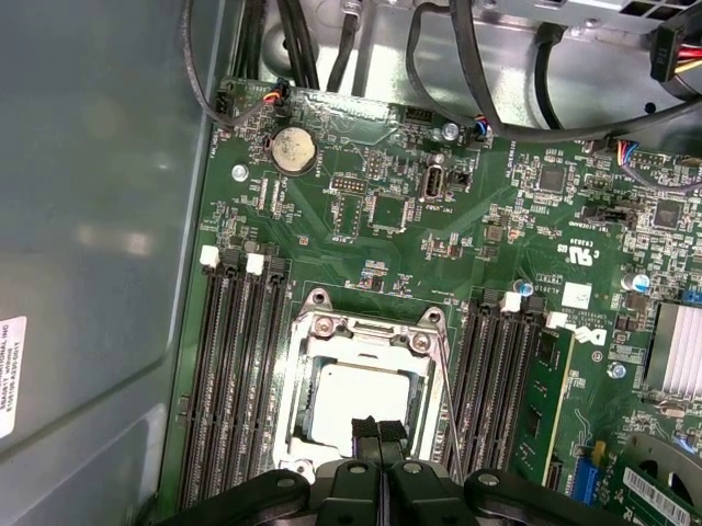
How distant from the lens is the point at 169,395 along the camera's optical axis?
0.692 feet

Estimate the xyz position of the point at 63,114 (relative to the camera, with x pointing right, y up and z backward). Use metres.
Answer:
(-0.072, 0.039, -0.108)

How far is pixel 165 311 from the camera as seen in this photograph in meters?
0.193

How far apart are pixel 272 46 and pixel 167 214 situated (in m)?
0.104

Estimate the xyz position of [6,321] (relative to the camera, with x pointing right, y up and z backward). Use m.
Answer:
(-0.081, -0.012, -0.100)

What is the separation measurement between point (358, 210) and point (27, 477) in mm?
153

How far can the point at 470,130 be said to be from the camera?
7.96 inches

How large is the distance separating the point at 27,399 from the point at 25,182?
0.057 meters

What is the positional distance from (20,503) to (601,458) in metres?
0.225

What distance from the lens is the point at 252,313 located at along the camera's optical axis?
206 millimetres

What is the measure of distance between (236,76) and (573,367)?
219mm

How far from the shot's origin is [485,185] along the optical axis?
206 mm

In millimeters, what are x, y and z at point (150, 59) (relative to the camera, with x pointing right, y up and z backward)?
(-68, 71, -145)

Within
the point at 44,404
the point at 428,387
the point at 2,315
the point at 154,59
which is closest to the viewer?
the point at 2,315

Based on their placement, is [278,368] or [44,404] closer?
[44,404]

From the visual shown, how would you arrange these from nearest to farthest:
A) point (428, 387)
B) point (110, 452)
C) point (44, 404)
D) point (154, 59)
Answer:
1. point (44, 404)
2. point (154, 59)
3. point (110, 452)
4. point (428, 387)

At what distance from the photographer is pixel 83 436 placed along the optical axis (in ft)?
0.464

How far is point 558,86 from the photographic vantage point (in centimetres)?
21.4

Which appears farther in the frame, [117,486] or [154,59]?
[117,486]

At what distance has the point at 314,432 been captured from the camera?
20.4 cm

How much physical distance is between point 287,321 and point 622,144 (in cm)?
16.9

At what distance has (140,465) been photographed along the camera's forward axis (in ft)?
0.665

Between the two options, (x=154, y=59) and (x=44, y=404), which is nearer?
(x=44, y=404)
